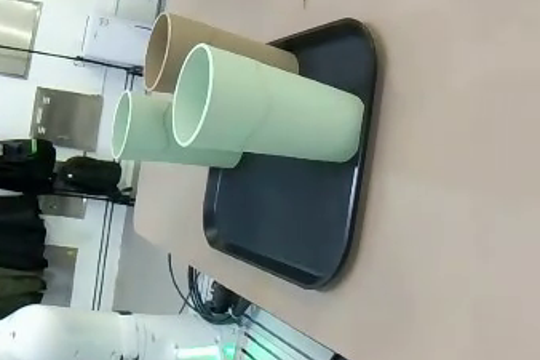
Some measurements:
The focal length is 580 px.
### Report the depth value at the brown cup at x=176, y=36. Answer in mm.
551 mm.

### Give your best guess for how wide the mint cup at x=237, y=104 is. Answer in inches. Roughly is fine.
3 in.

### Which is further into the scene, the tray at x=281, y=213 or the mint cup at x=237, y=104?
The tray.

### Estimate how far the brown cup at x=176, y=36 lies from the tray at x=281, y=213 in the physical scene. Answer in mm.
222 mm.

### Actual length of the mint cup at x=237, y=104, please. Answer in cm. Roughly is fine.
17 cm.

